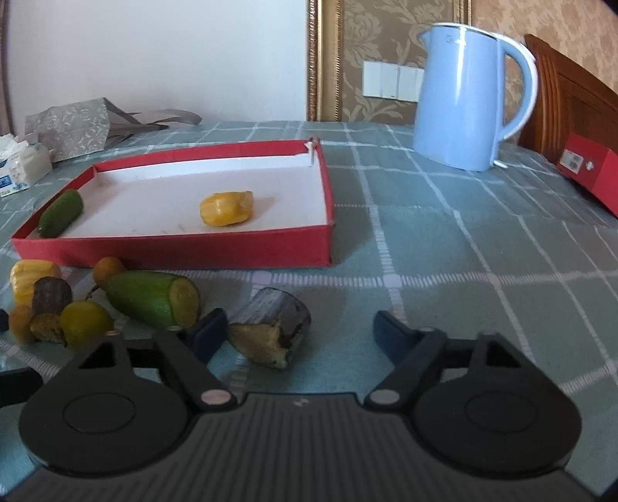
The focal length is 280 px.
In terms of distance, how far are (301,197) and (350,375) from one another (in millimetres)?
188

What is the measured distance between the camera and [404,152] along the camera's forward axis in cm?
43.3

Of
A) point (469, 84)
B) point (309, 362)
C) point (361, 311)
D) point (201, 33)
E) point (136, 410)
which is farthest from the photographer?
point (201, 33)

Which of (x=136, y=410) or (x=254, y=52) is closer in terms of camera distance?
(x=136, y=410)

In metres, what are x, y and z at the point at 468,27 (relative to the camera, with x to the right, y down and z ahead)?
(0.252, -0.325, 0.281)

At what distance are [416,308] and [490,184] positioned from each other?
0.961 feet

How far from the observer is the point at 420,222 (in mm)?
257

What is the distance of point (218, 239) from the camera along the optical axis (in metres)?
0.180

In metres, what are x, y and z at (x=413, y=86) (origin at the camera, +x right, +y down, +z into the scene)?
(0.280, -0.388, 0.595)

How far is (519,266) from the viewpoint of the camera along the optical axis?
7.99 inches

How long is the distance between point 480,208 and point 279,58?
63.9cm

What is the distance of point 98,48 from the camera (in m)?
0.584

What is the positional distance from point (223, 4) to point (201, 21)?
7.7 centimetres

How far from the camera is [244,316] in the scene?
13.4 centimetres

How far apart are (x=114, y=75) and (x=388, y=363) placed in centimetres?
100.1

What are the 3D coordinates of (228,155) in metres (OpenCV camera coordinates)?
(-0.089, -0.111, 0.338)

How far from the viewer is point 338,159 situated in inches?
15.41

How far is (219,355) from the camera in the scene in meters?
0.147

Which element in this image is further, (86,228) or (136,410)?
(86,228)

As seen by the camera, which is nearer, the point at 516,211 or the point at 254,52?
the point at 516,211

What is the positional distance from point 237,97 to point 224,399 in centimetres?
81.0

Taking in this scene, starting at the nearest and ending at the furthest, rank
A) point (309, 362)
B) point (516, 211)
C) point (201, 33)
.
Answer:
point (309, 362) → point (516, 211) → point (201, 33)

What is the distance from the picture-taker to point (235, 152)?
13.29 inches
